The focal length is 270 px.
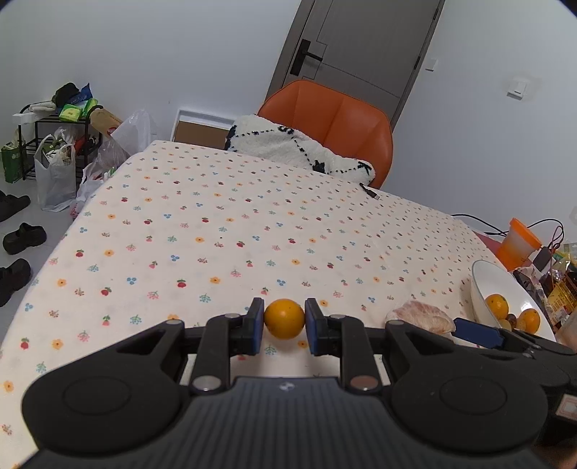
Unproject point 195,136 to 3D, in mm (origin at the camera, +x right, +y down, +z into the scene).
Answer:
(-522, -598, 1398)

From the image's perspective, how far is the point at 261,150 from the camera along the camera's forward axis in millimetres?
759

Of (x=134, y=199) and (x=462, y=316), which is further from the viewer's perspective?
(x=462, y=316)

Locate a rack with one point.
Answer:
(64, 119)

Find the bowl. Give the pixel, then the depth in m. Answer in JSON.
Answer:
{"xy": [483, 278], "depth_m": 0.312}

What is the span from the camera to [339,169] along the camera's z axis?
0.804 meters

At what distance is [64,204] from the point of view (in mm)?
1135

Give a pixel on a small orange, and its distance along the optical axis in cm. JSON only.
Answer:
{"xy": [284, 318], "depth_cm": 14.3}

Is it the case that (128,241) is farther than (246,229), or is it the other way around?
(246,229)

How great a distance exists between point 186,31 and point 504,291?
5.710 feet

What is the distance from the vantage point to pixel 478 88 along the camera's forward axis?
948 millimetres

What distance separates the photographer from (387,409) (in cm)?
5.0

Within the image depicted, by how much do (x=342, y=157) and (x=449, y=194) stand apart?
723 mm

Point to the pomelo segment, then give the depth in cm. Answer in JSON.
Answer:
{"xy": [418, 316], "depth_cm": 20.8}

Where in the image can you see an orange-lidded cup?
(519,244)

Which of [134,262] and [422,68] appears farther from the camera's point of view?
[422,68]

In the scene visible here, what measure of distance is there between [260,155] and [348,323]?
2.381 ft

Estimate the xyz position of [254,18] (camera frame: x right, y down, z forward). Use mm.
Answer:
(-182, -1253, 1117)

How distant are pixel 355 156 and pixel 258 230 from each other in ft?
2.343

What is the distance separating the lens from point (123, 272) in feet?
0.559

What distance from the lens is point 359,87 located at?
1.455 m

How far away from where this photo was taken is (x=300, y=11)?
1.109m
